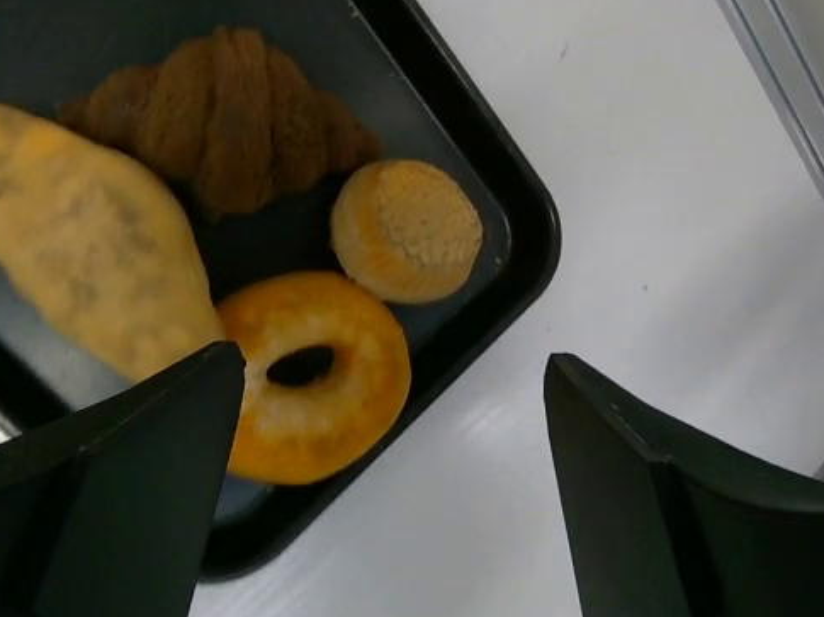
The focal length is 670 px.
**Question:** To push the dark tray seen at [11, 0] off the nearer of the photo's left and right edges, which side of it do I poke, left or right?
Options: right | left
**Answer:** right

**Question:** With the gripper at the image centre, which of its sides is more likely to bump the dark tray seen at [11, 0], right or left?
Options: right | left
**Answer:** left

